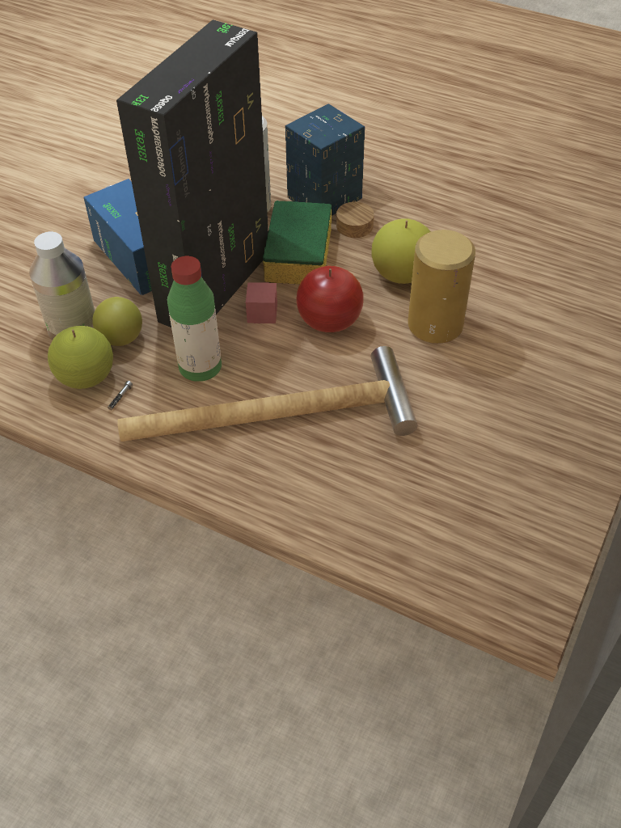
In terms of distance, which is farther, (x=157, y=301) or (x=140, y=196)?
(x=157, y=301)

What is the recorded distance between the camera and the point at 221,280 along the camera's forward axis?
112.3 centimetres

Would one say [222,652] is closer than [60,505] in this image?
Yes

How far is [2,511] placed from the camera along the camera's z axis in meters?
1.723

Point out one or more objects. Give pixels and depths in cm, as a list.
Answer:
- hammer (287, 406): 102.4 cm
- box (325, 158): 118.2 cm

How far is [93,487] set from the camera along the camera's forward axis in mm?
1754

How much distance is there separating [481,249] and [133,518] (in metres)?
0.834

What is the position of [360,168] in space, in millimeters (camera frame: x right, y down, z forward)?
(65, -322, 1243)

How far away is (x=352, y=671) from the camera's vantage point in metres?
1.522

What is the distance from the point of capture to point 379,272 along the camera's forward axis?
1.162 meters

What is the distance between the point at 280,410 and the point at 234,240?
227 millimetres

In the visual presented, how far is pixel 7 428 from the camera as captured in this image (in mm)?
1044

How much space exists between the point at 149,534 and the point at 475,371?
0.812m

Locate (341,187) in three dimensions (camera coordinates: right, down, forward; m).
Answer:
(0.041, -0.297, 1.239)

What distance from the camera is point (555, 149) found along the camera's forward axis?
135.4 centimetres

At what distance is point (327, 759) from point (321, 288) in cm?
75.6

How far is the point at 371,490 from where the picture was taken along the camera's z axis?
0.980m

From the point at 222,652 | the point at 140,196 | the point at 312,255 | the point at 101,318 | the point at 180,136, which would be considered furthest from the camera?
the point at 222,652
